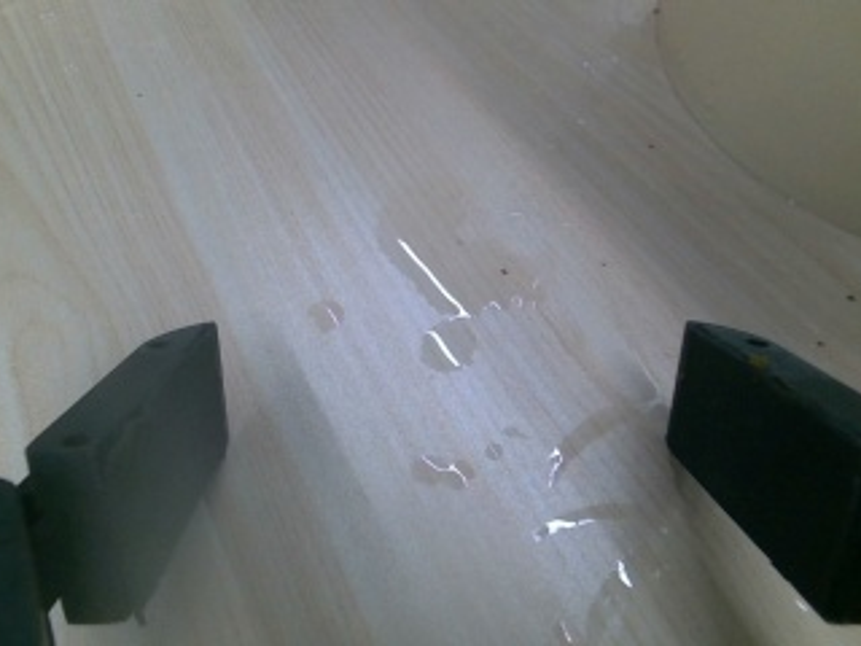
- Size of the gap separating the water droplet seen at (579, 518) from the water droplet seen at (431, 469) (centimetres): 1.3 centimetres
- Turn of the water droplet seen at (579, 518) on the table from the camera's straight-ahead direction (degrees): 71 degrees
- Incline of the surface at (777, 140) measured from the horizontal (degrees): 87 degrees
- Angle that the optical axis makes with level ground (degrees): 61 degrees
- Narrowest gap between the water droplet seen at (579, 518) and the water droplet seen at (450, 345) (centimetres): 3.1 centimetres
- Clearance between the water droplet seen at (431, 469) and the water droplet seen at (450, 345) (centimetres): 1.7 centimetres
